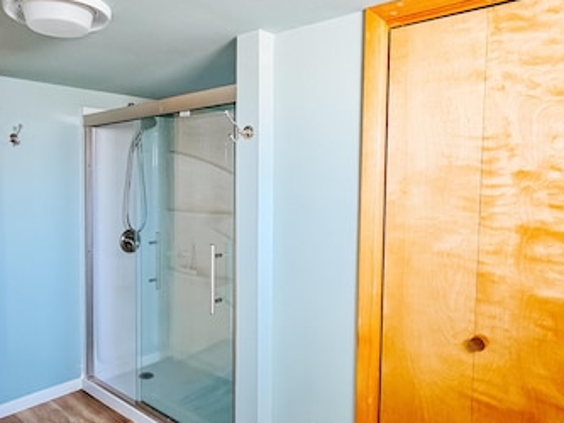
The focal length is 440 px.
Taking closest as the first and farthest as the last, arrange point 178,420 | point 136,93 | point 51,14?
1. point 51,14
2. point 178,420
3. point 136,93

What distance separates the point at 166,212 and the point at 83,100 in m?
0.99

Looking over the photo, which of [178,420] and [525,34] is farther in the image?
[178,420]

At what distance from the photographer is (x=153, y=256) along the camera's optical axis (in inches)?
116

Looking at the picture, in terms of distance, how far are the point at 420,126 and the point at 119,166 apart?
6.98ft

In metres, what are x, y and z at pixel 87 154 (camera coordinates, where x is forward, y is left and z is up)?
(2.95, 1.39, 0.41)

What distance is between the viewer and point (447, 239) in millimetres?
1627

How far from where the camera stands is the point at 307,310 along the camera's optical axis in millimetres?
1916

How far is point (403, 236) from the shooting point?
171cm

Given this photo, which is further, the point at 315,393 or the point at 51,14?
the point at 315,393

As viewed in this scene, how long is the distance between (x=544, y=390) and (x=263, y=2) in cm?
157

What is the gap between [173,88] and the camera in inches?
117

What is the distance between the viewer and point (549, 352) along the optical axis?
1484 millimetres

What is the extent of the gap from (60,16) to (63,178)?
1700 millimetres

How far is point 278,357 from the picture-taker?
2.01 m

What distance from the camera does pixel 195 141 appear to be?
2.67m

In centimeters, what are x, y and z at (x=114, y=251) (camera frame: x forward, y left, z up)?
(304, 123, -28)

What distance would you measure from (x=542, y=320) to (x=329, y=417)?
2.91 ft

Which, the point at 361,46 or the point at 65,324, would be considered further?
the point at 65,324

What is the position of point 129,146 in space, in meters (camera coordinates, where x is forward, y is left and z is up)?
(2.94, 1.08, 0.46)

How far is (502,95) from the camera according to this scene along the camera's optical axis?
4.94 feet

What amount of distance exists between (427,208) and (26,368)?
2.68 metres

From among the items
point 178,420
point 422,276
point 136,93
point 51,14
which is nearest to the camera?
point 51,14
